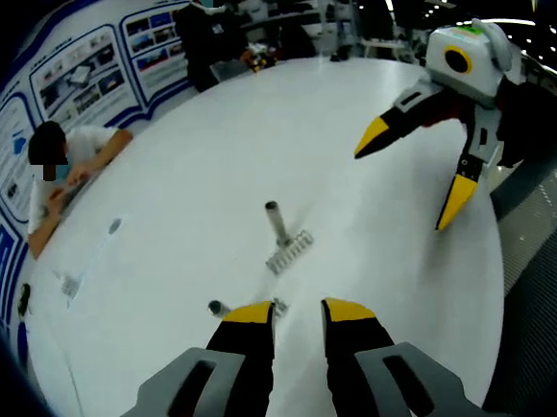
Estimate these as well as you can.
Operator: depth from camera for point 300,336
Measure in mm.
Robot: 146 mm
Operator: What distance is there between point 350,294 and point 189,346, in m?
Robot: 0.162 m
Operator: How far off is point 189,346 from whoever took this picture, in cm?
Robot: 15.2 cm
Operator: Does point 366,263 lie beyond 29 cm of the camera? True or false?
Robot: false
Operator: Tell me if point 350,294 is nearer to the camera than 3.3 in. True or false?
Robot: false
